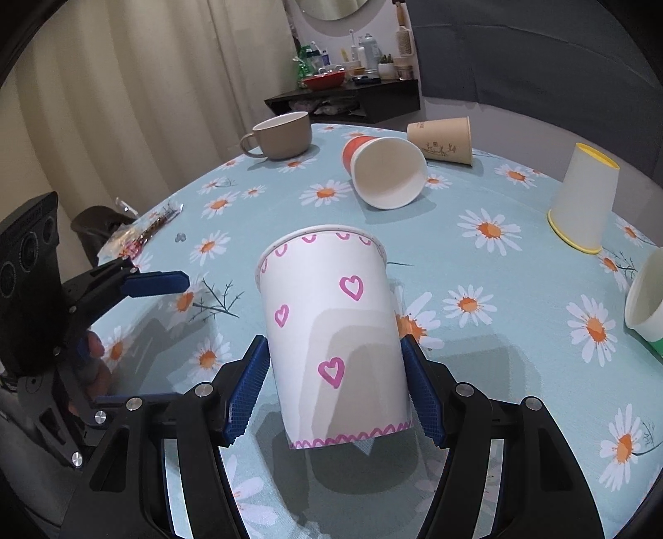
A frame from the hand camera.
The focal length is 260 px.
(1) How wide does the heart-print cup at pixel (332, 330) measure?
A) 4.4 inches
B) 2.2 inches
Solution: B
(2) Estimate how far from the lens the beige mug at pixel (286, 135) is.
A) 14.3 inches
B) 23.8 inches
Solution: A
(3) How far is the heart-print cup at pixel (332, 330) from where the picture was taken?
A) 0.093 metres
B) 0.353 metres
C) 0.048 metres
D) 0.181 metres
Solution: A
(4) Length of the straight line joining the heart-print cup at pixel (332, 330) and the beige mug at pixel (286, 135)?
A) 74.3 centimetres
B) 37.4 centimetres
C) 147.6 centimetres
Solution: B
